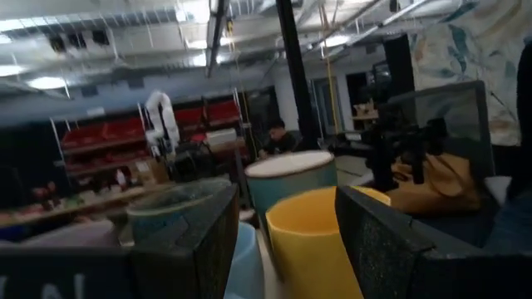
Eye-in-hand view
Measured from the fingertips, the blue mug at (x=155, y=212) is 0.155 meters away.
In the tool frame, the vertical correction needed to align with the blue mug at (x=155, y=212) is 0.066 meters down.
